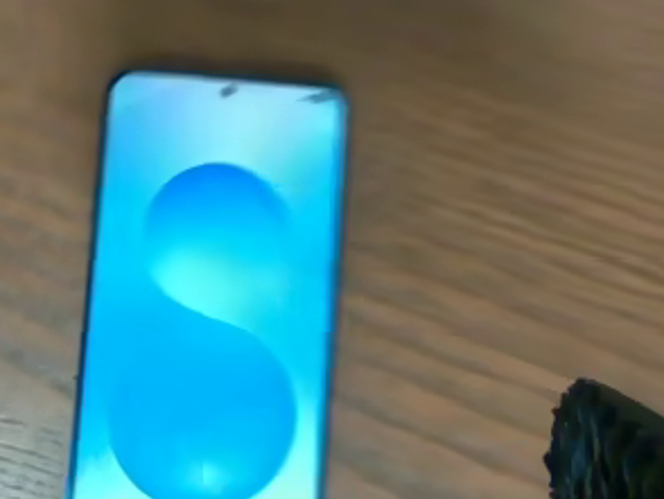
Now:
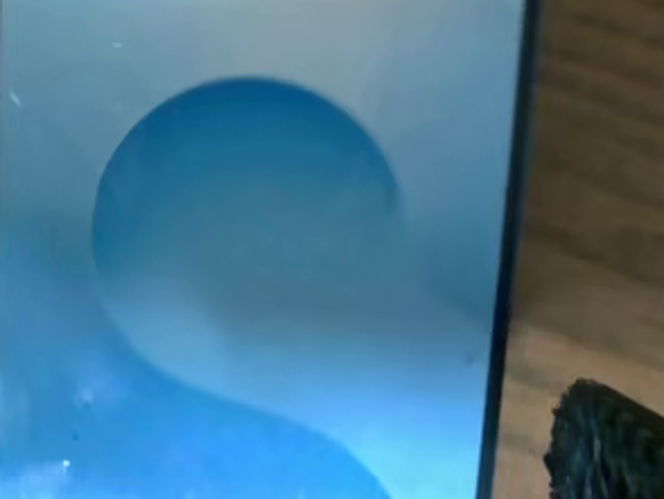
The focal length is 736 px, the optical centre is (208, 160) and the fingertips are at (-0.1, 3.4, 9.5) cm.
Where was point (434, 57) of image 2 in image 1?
[299, 156]
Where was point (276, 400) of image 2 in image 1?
[226, 314]
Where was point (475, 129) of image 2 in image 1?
[318, 186]
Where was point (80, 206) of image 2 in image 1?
[138, 222]
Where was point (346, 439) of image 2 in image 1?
[258, 338]
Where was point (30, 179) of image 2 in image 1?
[116, 209]
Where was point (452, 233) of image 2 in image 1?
[309, 236]
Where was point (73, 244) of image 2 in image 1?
[134, 240]
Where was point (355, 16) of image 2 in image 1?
[264, 138]
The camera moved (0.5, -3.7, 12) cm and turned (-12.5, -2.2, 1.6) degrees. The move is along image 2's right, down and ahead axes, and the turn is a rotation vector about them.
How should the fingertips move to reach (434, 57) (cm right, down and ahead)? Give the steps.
Same point in image 1: (299, 156)
Lens distortion: small
Without the rotation = (299, 156) rotated by (12.5, 2.2, -1.6) degrees = (328, -11)
Disparity in x = 328 − 434 = -106 px
Pixels from centre = 328 − 208 = 120 px
Depth = (focal length × move right − pixels from centre × move ahead) / disparity = (736 × 0.5 − 120 × 12) / (-106) = (368 − 1440) / (-106) = -1072 / (-106) = 10.1 cm
Right of the camera = (x − centre x) × depth / focal length = (434 − 208) × 10.1 / 736 = 3.1 cm
Down from the camera = (y − centre y) × depth / focal length = (57 − 160) × 10.1 / 736 = -1.4 cm
Offset = (right, down, depth) − fingertips = (3.1, -1.4, 10.1) − (-0.1, 3.4, 9.5) = (3.2, -4.8, 0.6) cm
Is that point where the fingertips would close? no
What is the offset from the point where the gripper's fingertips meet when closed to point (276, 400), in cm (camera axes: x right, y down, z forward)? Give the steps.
Same point in image 1: (226, 314)
Lens distortion: small
Without the rotation = (226, 314) rotated by (12.5, 2.2, -1.6) degrees = (256, 150)
Disparity in y = 150 − 400 = -250 px
Pixels from centre = 150 − 160 = -10 px
Depth = (focal length × move down − pixels from centre × move ahead) / disparity = (736 × (-3.7) − (-10) × 12) / (-250) = (-2723.2 − (-120)) / (-250) = -2603.2 / (-250) = 10.4 cm
Right of the camera = (x − centre x) × depth / focal length = (276 − 208) × 10.4 / 736 = 1.0 cm
Down from the camera = (y − centre y) × depth / focal length = (400 − 160) × 10.4 / 736 = 3.4 cm
Offset = (right, down, depth) − fingertips = (1.0, 3.4, 10.4) − (-0.1, 3.4, 9.5) = (1.1, 0.0, 0.9) cm
Is that point where the fingertips would close? maybe
